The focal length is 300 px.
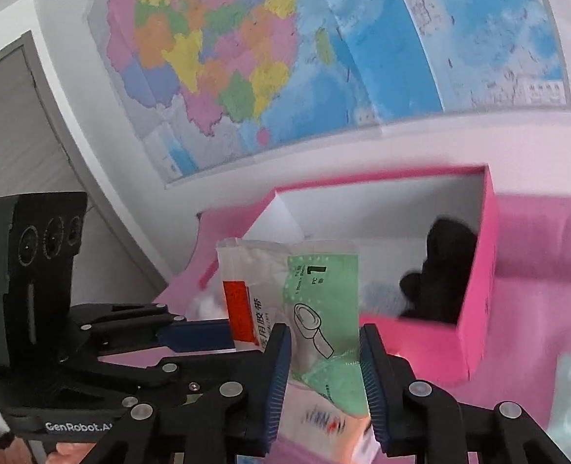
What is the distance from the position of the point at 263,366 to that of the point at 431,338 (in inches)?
4.68

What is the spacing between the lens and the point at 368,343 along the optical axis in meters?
0.10

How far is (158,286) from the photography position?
1.51 metres

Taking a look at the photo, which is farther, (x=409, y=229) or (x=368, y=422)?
(x=409, y=229)

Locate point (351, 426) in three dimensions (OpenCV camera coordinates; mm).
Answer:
(38, 123, 159)

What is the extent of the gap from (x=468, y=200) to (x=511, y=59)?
0.491 feet

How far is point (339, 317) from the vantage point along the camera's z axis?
109 mm

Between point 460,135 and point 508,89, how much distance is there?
7.5 cm

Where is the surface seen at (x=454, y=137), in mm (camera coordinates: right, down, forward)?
(170, -101, 265)

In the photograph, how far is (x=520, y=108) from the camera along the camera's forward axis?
19.7cm

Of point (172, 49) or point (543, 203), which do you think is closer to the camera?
point (543, 203)

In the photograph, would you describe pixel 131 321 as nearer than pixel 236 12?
Yes

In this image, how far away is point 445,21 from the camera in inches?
7.68

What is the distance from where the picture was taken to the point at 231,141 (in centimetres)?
51.1

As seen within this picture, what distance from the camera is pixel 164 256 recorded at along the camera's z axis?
146.7cm

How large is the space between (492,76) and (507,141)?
0.07 m

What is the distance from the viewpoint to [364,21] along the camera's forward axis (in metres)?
0.24

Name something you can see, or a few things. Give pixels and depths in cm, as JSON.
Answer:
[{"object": "box", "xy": [476, 283], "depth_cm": 16.1}, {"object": "map", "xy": [305, 34], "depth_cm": 29.3}]
